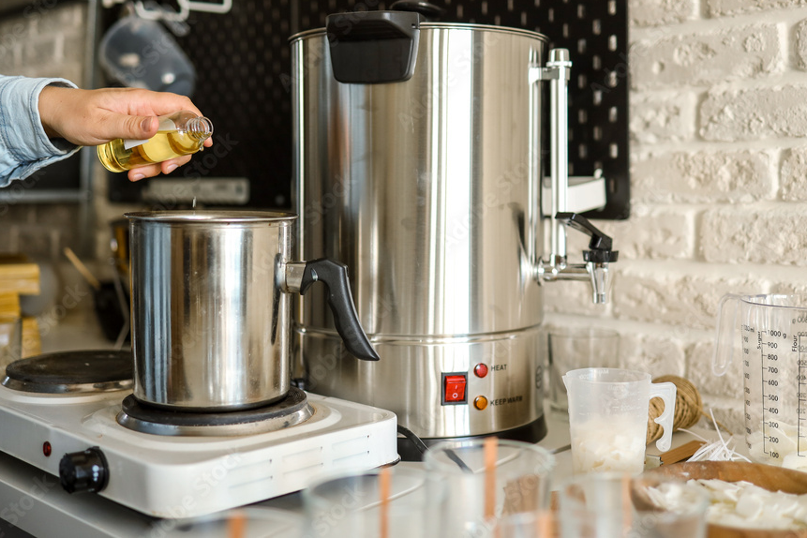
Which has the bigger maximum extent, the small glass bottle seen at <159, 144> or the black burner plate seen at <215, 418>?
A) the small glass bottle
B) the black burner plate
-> B
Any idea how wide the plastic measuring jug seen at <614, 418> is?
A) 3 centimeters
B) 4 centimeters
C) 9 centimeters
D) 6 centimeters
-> C
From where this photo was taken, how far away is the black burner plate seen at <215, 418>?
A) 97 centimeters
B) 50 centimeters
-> A
